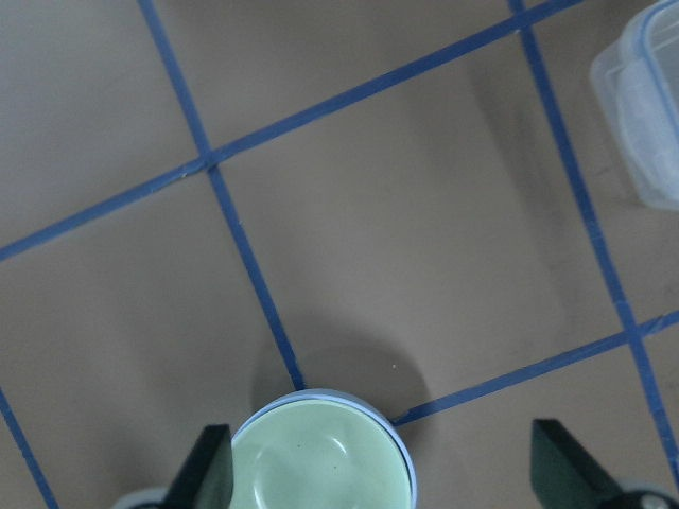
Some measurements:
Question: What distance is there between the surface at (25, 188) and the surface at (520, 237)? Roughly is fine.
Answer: distance from the surface at (25, 188) to the surface at (520, 237) is roughly 38 centimetres

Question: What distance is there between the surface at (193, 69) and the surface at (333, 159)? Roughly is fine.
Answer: distance from the surface at (193, 69) to the surface at (333, 159) is roughly 12 centimetres

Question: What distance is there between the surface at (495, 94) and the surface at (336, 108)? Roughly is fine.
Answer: distance from the surface at (495, 94) to the surface at (336, 108) is roughly 12 centimetres

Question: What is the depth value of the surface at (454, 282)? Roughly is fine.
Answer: The scene depth at the surface at (454, 282) is 37 centimetres.

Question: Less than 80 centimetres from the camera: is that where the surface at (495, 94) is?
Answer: yes

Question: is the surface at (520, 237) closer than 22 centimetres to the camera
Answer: no

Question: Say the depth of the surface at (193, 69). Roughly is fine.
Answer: The surface at (193, 69) has a depth from the camera of 36 centimetres.

